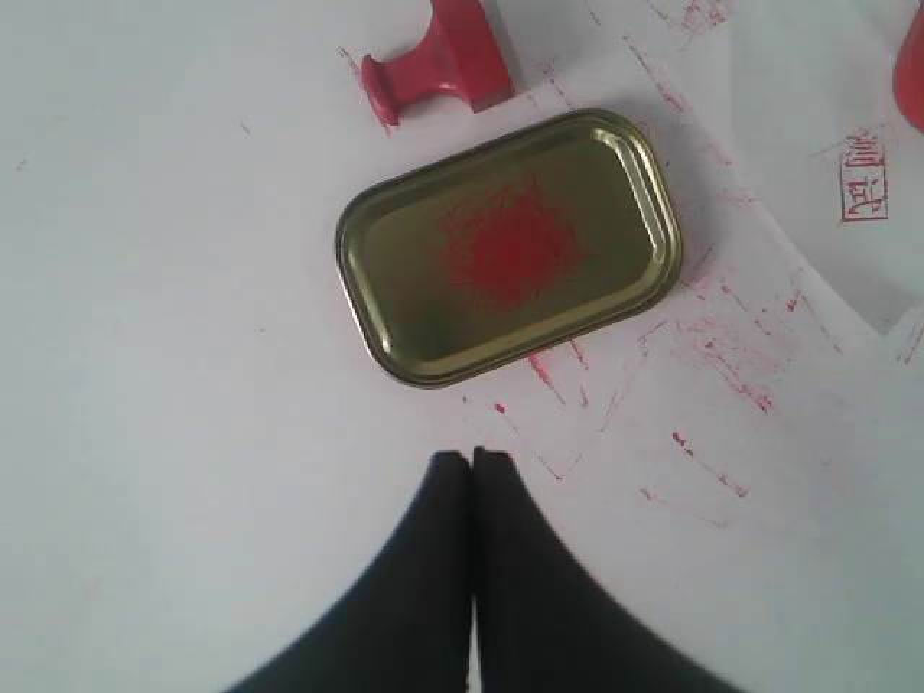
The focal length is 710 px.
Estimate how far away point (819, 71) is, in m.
0.299
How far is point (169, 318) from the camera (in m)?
0.287
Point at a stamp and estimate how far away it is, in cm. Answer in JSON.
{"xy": [441, 65], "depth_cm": 27.8}
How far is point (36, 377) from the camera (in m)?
0.284
